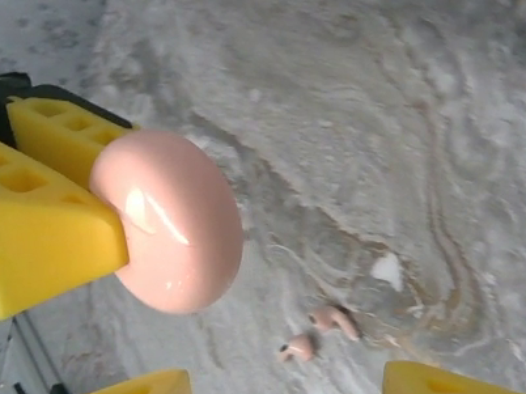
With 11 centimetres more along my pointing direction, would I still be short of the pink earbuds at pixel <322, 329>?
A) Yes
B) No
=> A)
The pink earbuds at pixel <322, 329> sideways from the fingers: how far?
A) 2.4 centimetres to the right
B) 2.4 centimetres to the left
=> A)
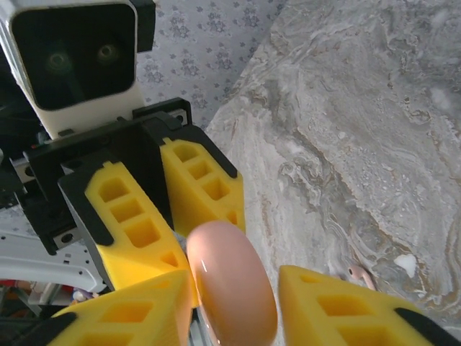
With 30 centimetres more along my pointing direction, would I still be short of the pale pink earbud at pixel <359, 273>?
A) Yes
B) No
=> B)
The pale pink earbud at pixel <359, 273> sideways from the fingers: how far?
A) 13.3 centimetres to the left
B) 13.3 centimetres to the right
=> B)
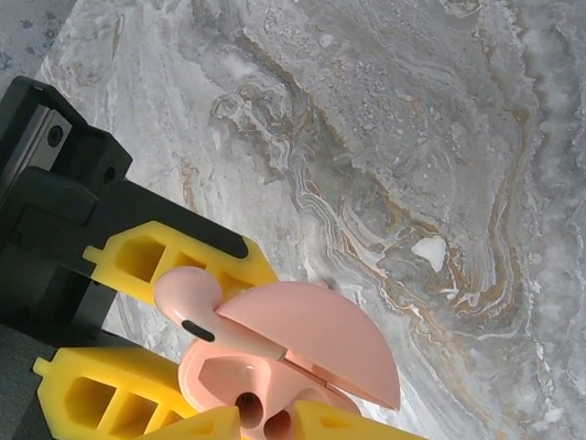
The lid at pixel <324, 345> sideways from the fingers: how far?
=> 1.2 centimetres to the right.
